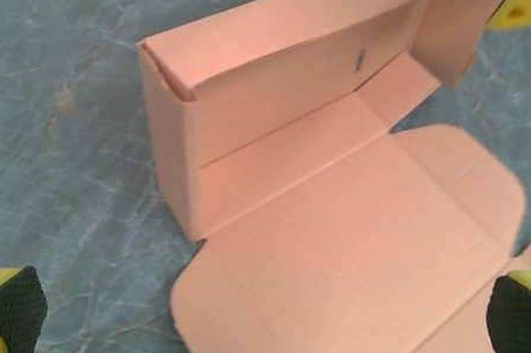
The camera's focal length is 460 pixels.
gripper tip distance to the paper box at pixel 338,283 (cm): 15.4
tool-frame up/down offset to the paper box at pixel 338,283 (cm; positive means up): -10.5
